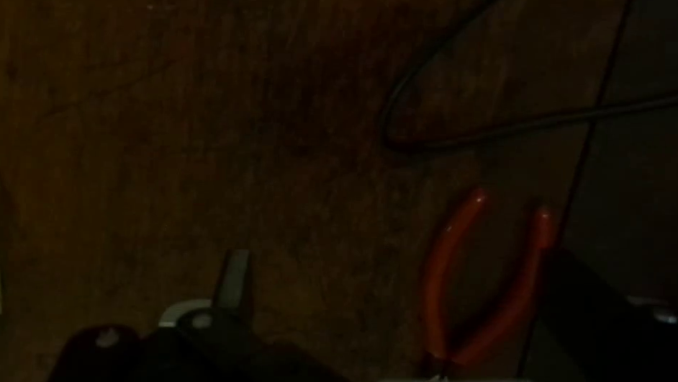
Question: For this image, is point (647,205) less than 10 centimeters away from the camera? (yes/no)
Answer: No.

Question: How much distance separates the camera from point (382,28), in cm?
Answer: Roughly 21 centimeters.

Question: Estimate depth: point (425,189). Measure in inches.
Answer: Roughly 9 inches.

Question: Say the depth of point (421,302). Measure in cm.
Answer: Roughly 25 centimeters.

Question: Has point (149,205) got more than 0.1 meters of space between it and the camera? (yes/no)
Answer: Yes.

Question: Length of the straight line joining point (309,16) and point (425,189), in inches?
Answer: Roughly 3 inches.

